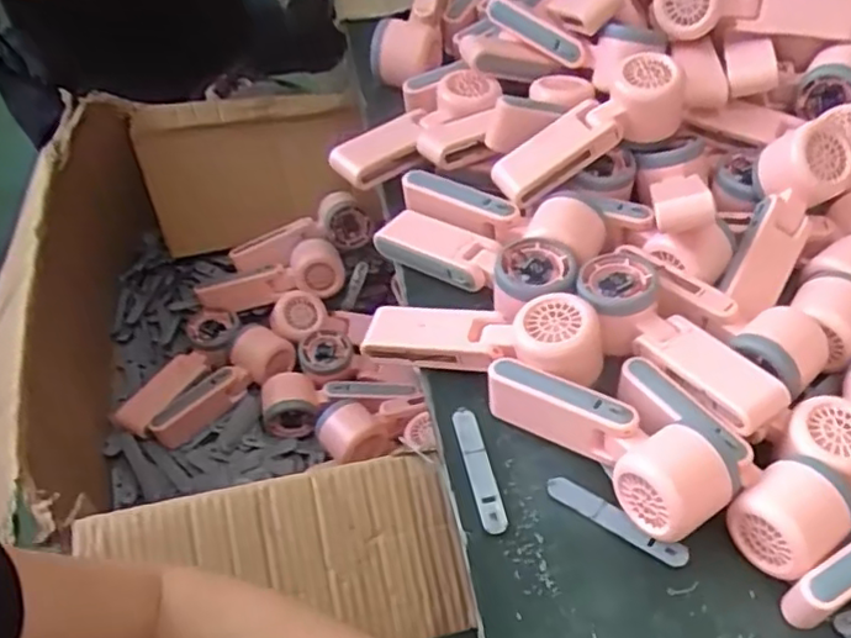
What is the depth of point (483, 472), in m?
0.472
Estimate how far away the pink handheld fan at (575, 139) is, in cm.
58.8
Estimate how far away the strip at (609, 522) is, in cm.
46.0
